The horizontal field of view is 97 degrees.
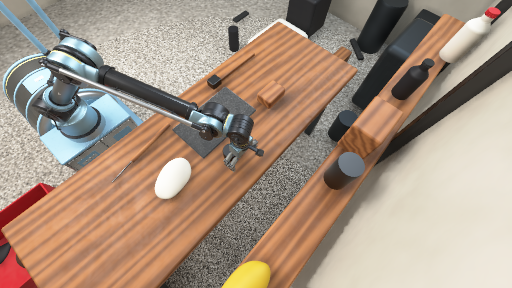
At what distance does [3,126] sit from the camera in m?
1.88

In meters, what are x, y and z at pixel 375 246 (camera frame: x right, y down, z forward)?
(0.306, 0.263, 0.588)

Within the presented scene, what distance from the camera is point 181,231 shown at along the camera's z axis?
2.954 feet

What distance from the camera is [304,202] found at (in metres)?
0.93

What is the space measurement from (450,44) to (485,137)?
1.08m

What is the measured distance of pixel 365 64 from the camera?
235.7 cm

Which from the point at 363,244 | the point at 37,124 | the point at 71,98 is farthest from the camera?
the point at 37,124

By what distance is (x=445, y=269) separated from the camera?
0.34m

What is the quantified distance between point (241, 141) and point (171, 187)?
38.7 cm

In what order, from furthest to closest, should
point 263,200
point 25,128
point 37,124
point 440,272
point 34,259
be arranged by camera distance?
point 25,128
point 263,200
point 37,124
point 34,259
point 440,272

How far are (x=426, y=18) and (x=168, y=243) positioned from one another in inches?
102.82

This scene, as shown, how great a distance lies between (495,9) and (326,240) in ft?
4.44

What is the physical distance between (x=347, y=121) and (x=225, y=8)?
1.97 metres

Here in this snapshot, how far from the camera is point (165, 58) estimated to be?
7.469ft

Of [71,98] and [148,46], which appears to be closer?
[71,98]

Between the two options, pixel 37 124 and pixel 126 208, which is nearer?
pixel 126 208

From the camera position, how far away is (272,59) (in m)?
1.32

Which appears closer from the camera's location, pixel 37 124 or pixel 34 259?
pixel 34 259

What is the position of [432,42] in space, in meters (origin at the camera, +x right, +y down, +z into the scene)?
(1.066, -0.613, 1.387)

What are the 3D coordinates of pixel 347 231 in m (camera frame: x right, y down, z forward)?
(0.349, 0.334, 0.876)

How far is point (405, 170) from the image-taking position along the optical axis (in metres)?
0.80

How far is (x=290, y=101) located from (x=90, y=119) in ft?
3.31

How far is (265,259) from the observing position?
834mm
